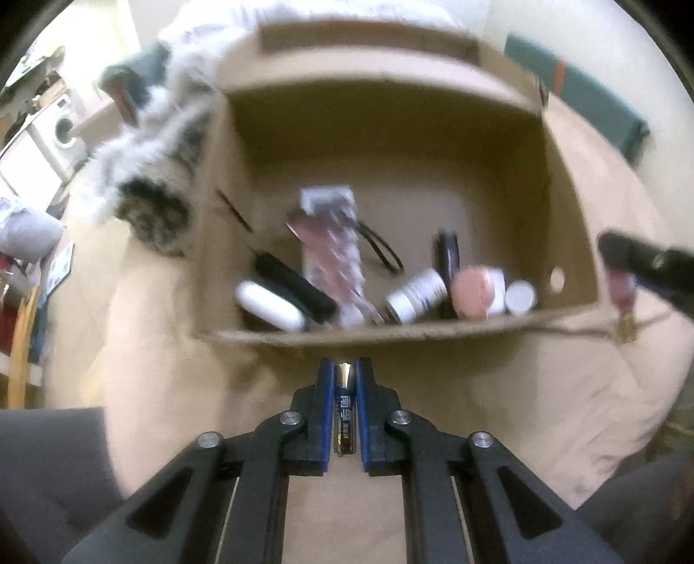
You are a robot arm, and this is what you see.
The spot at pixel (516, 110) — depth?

I'd estimate 15.9 cm.

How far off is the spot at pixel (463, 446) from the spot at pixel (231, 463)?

About 6.9 cm apart.

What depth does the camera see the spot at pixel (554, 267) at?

Roughly 19.3 cm from the viewpoint.

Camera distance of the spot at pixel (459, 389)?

About 19.6 cm from the camera.

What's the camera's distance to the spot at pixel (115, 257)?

Maybe 25.7 cm.

